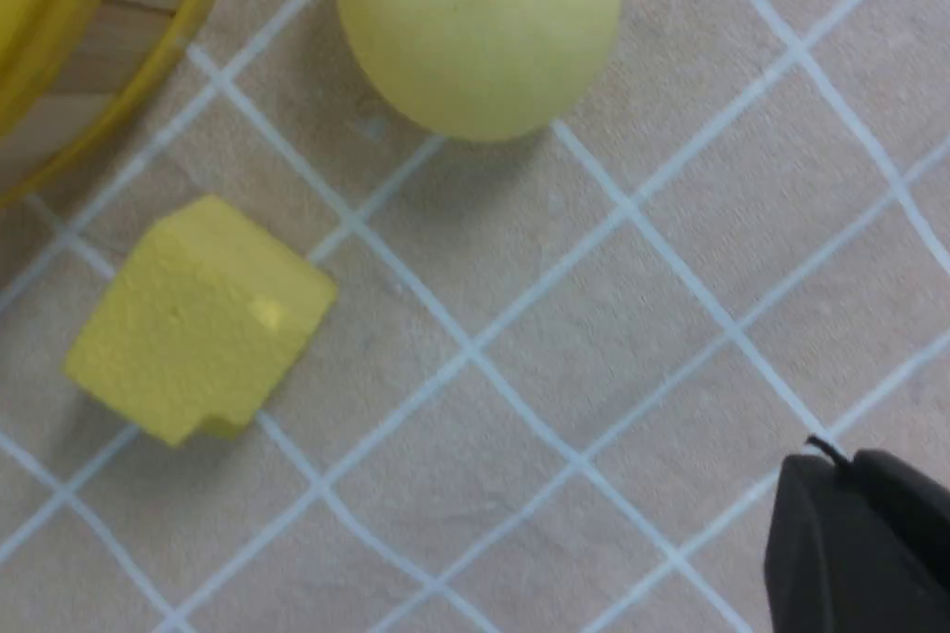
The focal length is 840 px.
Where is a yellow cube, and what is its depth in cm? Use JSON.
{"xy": [197, 330], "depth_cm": 16.1}
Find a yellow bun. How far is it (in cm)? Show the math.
Pixel: (477, 47)
Edge pixels: (352, 52), (610, 52)
Apparent size = 610 − 352 = 258 px
True size ≈ 5.1 cm
Distance from the camera = focal length × true size / apparent size = 840 × 5.1 / 258 = 16.6 cm
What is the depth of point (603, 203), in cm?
19.9
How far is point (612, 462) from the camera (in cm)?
21.2
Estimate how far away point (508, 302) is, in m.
0.202
